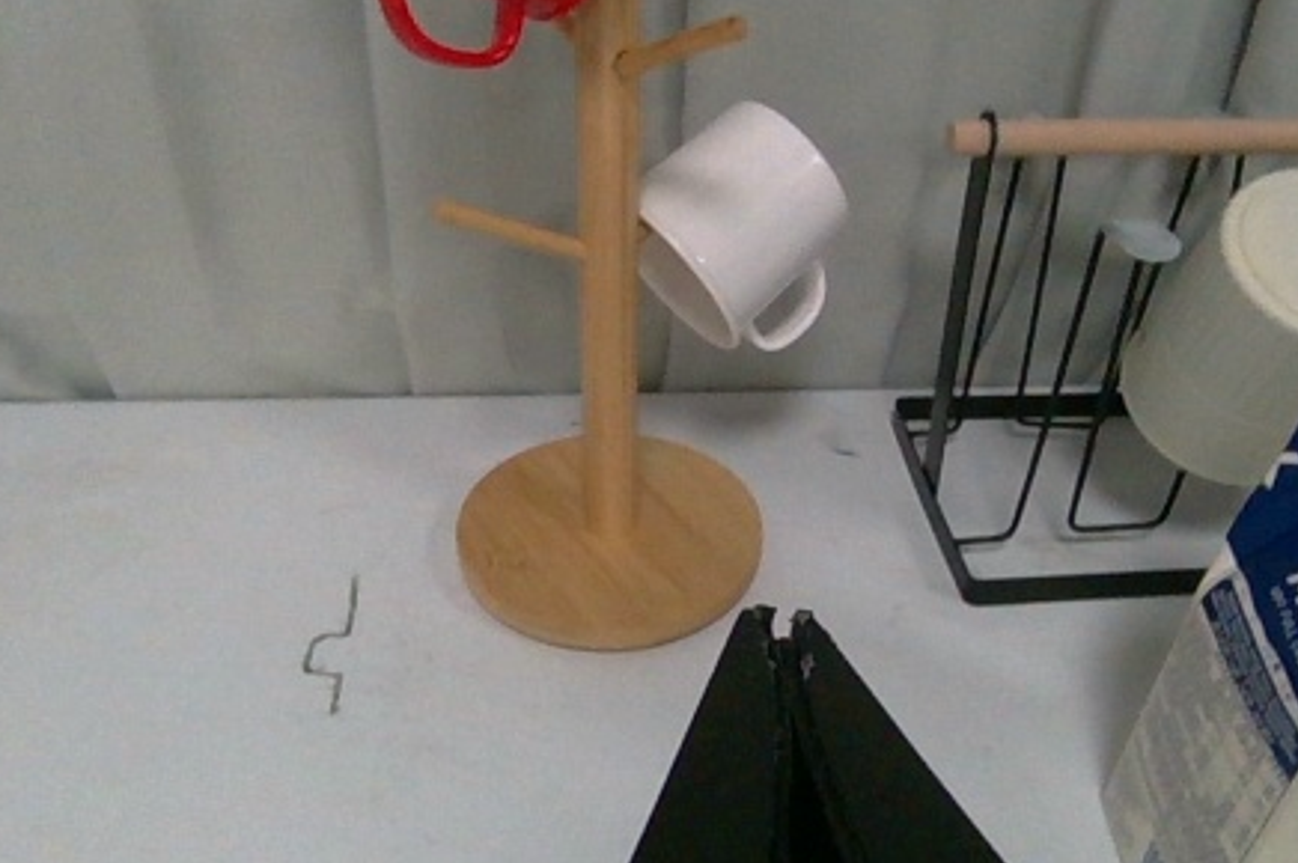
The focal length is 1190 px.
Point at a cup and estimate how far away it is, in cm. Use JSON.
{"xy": [742, 209], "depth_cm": 42.3}
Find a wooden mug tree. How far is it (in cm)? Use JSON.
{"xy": [608, 537], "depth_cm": 48.5}
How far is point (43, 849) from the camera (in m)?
0.380
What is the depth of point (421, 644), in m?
0.457
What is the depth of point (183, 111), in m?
0.476
